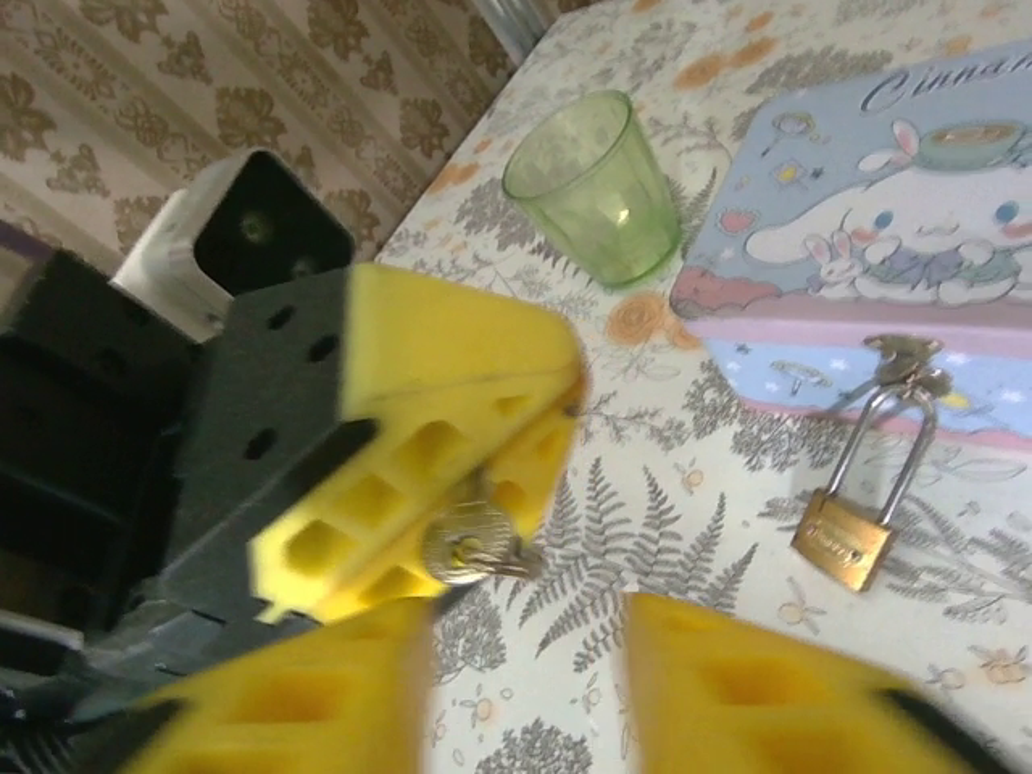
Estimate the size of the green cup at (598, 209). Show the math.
Real span ≈ 11.0 cm
Edges: (551, 114), (634, 280)
Span in the image = √((634 - 551)² + (280 - 114)²) = 186 px
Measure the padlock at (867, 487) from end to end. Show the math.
Real span ≈ 7.2 cm
Edges: (826, 571), (918, 387)
Span in the image = √((918 - 826)² + (571 - 387)²) = 206 px
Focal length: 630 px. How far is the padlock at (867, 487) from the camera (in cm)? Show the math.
Distance from the camera = focal length × real span / span in the image = 630 × 7.2 / 206 = 22.0 cm
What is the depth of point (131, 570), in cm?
10.2
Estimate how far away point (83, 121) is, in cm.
53.3
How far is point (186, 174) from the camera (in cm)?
59.0
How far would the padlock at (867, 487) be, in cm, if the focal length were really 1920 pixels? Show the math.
Distance from the camera = focal length × real span / span in the image = 1920 × 7.2 / 206 = 67.1 cm
